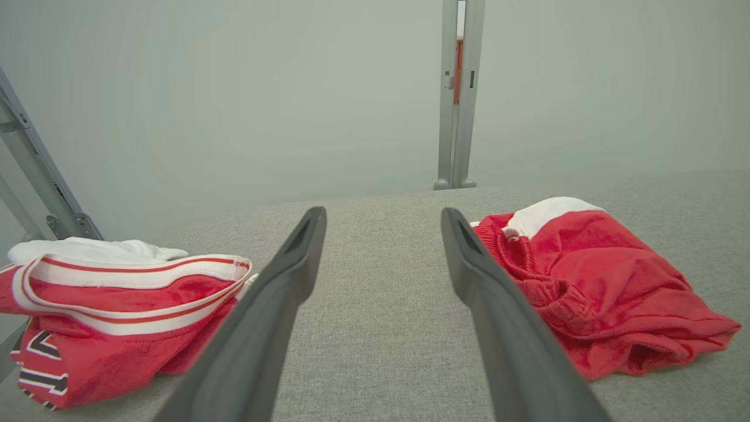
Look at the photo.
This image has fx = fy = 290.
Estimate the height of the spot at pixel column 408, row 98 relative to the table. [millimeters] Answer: 74
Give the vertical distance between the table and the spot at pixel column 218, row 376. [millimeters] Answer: 151
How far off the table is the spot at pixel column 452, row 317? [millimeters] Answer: 0
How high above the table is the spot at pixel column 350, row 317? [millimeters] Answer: 0
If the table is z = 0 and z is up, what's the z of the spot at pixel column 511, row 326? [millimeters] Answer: 144
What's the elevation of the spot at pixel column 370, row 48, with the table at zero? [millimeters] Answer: 179
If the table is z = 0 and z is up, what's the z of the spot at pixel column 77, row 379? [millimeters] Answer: 33
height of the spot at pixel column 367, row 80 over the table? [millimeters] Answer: 117
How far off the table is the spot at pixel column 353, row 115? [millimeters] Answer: 45
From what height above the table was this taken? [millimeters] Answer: 203
